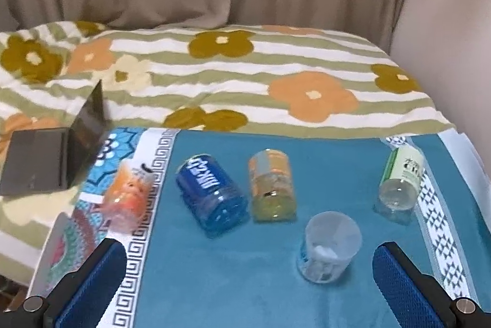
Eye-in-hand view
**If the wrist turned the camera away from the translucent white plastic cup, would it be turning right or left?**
Left

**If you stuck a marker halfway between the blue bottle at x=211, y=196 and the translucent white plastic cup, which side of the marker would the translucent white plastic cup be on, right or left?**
Right

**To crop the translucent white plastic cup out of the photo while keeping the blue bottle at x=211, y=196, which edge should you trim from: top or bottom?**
Bottom

